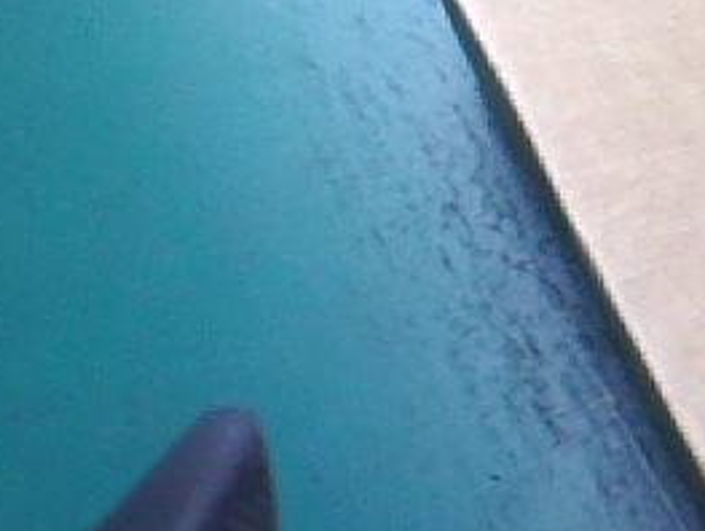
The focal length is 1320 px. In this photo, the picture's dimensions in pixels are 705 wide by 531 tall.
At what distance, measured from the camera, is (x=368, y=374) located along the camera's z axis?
0.449 m

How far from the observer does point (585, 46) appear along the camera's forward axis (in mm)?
320

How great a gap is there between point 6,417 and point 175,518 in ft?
1.306

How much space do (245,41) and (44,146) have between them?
8.4 centimetres

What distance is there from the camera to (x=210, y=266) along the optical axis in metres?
0.476

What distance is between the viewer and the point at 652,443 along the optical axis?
416mm

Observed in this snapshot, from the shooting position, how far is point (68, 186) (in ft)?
1.644

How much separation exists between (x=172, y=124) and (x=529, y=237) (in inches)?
5.60

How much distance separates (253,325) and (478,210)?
0.286 feet

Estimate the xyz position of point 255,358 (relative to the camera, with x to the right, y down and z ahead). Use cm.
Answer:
(-3.2, 3.1, 46.2)

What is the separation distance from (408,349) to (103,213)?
0.128 m

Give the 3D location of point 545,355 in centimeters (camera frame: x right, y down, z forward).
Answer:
(6.3, 3.0, 43.4)

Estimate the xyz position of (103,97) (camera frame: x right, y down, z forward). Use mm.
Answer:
(-93, -64, 508)

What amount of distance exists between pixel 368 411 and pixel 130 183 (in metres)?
0.127

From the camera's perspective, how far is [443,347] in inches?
17.50

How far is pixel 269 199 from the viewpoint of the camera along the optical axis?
18.80 inches

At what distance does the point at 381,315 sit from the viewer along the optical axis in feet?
1.488

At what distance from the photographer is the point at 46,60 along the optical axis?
52.0 centimetres
